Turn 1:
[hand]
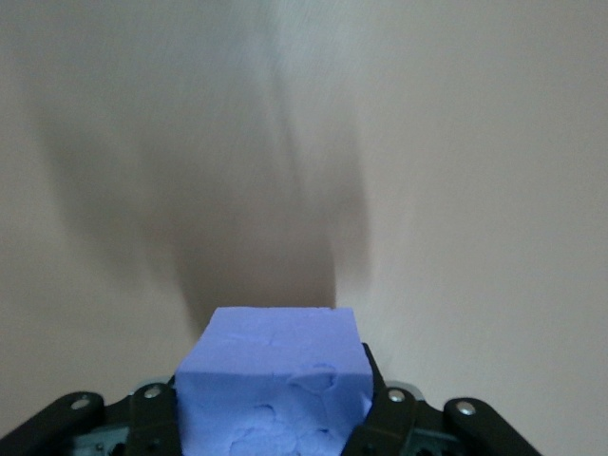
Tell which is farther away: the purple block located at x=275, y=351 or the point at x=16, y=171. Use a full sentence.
Comparing the purple block located at x=275, y=351 with the point at x=16, y=171, the object at greater depth is the point at x=16, y=171.
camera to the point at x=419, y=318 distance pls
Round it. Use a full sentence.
From the lens, the point at x=419, y=318 is about 19 cm away.
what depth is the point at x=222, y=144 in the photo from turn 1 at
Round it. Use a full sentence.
From where the picture was taken, the point at x=222, y=144 in the photo from turn 1 is about 17 cm away.
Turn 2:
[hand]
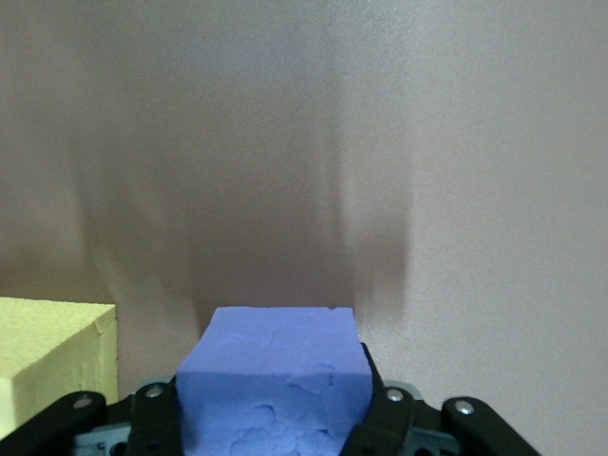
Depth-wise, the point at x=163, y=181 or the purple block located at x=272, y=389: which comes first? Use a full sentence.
Comparing the point at x=163, y=181 and the purple block located at x=272, y=389, the smaller distance from the camera belongs to the purple block located at x=272, y=389.
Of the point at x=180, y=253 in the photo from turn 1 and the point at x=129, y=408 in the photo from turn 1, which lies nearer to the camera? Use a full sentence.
Between the point at x=180, y=253 in the photo from turn 1 and the point at x=129, y=408 in the photo from turn 1, the one that comes first in depth is the point at x=129, y=408 in the photo from turn 1.
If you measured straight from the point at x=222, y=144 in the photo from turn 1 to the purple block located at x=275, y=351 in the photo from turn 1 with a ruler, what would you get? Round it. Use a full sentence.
Between the point at x=222, y=144 in the photo from turn 1 and the purple block located at x=275, y=351 in the photo from turn 1, the distance is 10 cm.
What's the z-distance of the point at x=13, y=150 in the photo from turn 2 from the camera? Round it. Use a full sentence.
The camera depth at the point at x=13, y=150 in the photo from turn 2 is 16 cm.
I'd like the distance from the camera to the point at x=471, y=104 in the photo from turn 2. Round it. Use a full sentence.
The point at x=471, y=104 in the photo from turn 2 appears at a camera distance of 15 cm.
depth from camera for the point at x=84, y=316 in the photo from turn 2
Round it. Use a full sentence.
The point at x=84, y=316 in the photo from turn 2 has a depth from the camera of 16 cm.
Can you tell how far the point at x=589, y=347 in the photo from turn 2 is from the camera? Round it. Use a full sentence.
Along the camera's viewing axis, the point at x=589, y=347 in the photo from turn 2 is 16 cm out.
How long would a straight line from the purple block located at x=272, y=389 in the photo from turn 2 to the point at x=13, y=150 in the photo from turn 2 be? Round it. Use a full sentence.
A straight line from the purple block located at x=272, y=389 in the photo from turn 2 to the point at x=13, y=150 in the photo from turn 2 would be 15 cm long.
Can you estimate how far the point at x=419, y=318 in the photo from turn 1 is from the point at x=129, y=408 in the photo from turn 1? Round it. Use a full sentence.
A straight line from the point at x=129, y=408 in the photo from turn 1 to the point at x=419, y=318 in the photo from turn 1 would be 14 cm long.
